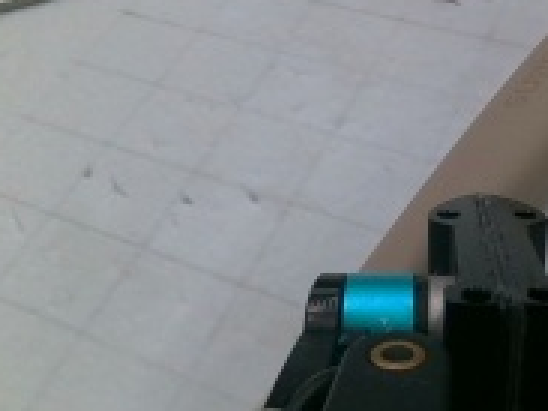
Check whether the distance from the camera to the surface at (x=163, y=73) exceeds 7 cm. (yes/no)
Yes.

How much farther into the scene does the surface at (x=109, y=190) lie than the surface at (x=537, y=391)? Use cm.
Roughly 8.3 cm.

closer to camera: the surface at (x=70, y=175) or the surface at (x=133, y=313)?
The surface at (x=133, y=313).

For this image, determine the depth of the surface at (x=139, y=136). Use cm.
Roughly 15.8 cm.

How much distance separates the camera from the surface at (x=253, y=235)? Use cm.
Roughly 13.4 cm.

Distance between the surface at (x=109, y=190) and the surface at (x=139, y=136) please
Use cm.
Roughly 1.5 cm.

